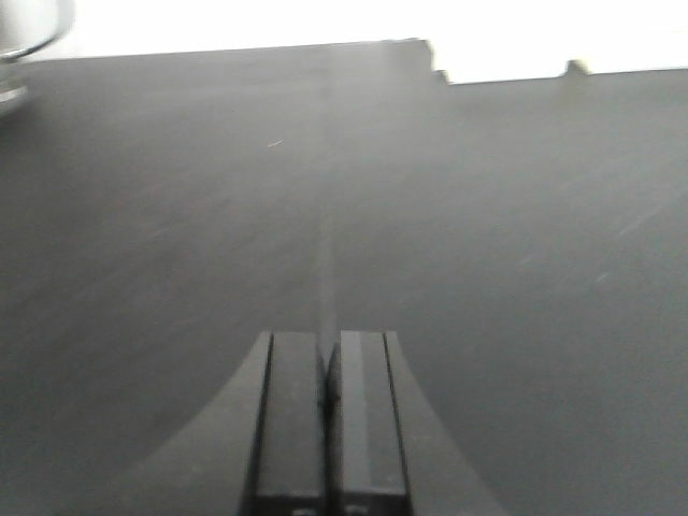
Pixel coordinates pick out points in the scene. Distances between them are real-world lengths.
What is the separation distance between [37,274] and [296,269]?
18.2cm

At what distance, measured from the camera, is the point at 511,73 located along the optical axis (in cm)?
62.1

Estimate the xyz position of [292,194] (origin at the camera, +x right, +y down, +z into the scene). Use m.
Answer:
(-0.033, -0.034, 0.448)

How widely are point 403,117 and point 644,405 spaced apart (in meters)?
0.371

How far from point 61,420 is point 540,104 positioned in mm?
507

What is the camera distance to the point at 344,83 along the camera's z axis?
0.654m

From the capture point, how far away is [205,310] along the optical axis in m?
0.332

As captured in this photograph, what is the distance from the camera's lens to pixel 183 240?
0.399 meters

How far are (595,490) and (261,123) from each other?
1.495 ft

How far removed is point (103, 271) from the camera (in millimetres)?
372

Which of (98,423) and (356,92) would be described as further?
(356,92)

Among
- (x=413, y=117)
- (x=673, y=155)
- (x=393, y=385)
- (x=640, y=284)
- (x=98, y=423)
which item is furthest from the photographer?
(x=413, y=117)

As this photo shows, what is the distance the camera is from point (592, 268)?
1.128 ft

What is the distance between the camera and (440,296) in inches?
12.96

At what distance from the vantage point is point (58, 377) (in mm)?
294

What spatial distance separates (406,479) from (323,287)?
0.276m

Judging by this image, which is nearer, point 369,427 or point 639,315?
point 369,427

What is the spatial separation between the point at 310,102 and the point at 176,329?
0.368 m

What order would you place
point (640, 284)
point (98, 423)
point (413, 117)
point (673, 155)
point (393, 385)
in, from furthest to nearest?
point (413, 117), point (673, 155), point (640, 284), point (98, 423), point (393, 385)

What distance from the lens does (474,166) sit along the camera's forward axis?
461mm

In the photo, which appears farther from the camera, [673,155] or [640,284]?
[673,155]

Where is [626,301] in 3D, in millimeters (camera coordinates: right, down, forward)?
(175, 40, 318)

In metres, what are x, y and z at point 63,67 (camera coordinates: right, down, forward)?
(-0.386, -0.242, 0.772)
